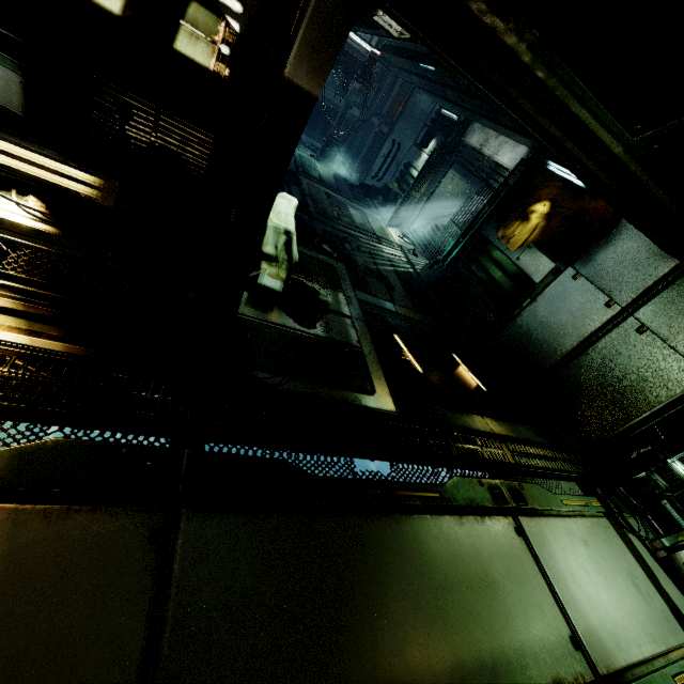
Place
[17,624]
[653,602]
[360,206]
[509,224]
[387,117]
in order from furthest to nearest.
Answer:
[387,117] → [360,206] → [509,224] → [653,602] → [17,624]

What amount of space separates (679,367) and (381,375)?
527 centimetres

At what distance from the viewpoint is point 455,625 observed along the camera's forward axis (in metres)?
2.66

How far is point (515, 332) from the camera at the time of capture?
8555mm

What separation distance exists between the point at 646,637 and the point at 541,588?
1435 millimetres

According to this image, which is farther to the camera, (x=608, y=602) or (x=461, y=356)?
(x=461, y=356)

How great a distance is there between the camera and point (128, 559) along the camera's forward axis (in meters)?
1.97

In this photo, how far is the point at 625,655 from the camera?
10.8ft

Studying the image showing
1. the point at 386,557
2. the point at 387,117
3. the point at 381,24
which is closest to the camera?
the point at 386,557

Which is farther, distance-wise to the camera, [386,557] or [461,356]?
[461,356]

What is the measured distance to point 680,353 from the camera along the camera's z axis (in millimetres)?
5777

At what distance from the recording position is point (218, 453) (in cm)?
264

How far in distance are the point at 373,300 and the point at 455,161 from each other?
823 centimetres

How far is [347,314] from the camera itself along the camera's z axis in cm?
529

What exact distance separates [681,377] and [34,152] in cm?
909

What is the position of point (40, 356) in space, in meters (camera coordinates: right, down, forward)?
(-2.21, 0.11, 2.50)

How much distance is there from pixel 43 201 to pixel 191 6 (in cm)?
239

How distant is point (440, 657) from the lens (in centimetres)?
244

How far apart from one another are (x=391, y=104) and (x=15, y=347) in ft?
58.5

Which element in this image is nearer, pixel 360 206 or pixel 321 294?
pixel 321 294

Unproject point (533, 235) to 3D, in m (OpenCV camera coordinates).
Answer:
(4.87, -2.70, 8.68)

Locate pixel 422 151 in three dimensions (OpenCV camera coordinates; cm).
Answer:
(342, -808, 1449)

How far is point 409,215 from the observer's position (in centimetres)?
1407
